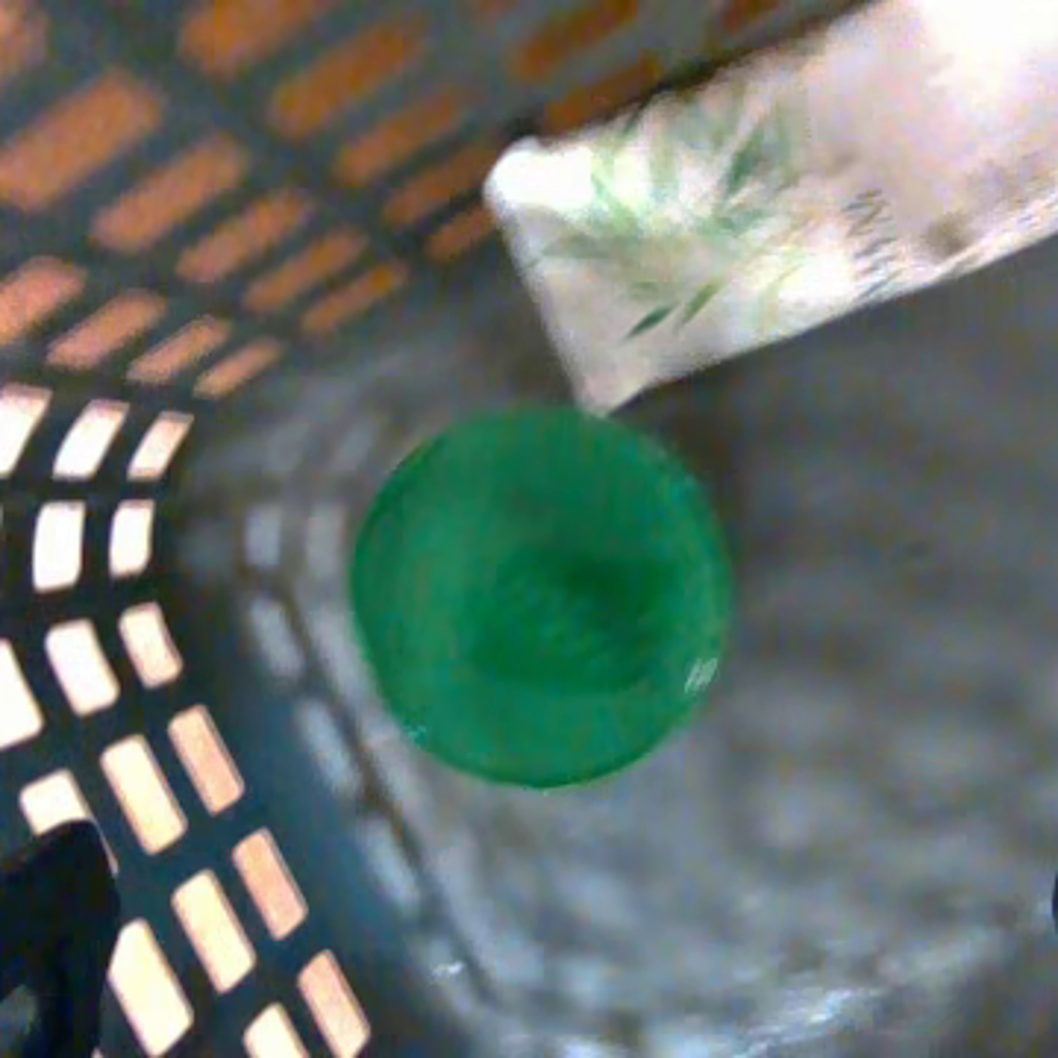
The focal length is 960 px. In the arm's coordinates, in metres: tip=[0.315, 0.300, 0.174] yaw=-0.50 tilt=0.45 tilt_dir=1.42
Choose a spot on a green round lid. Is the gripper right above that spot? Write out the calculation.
Green round lid: at (542, 598)
Going straight down, the gripper lands at: (651, 718)
Error right in the picture ≈ -0.019 m
Error up in the picture ≈ 0.019 m
Picture right, in the arm's axes = (cos(yaw), sin(yaw)) = (cos(-0.50), sin(-0.50)) = (0.878, -0.479)
Picture up, in the arm's axes = (-sin(yaw), cos(yaw)) = (0.479, 0.878)
Move = error right * picture right + error up * picture up = -0.019 * (0.878, -0.479) + 0.019 * (0.479, 0.878) = (-0.008, 0.026) m
Target = tip + move = (0.315, 0.300) + (-0.008, 0.026) = (0.307, 0.326) m
Length of the move = sqrt((-0.008)^2 + 0.026^2) = 0.027 m
Lined up (within 0.02 m)? 0.027 >= 0.02, so no
